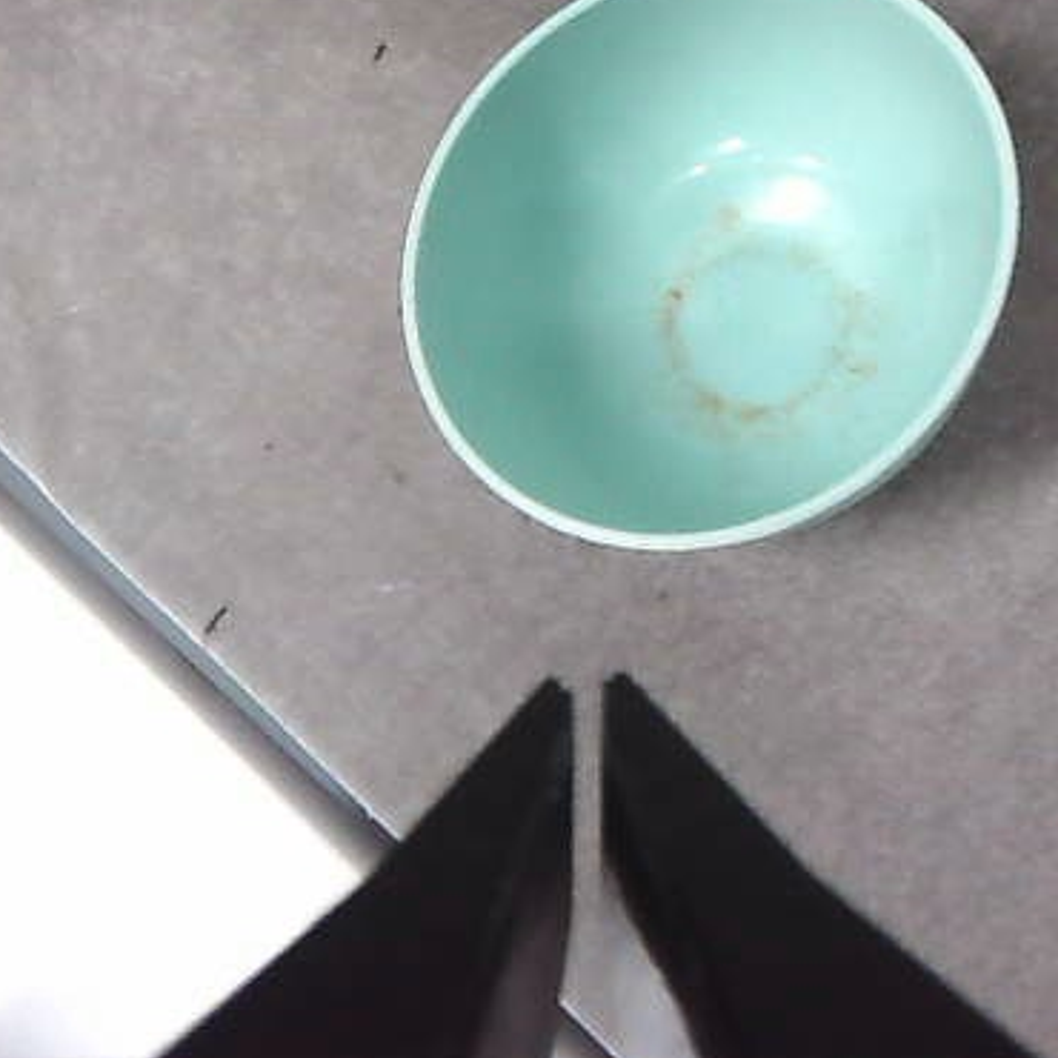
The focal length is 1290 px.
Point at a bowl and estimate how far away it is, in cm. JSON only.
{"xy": [710, 241], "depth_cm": 29.3}
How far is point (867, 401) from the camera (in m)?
0.27
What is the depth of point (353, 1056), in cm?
6.7
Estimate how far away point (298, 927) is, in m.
0.29
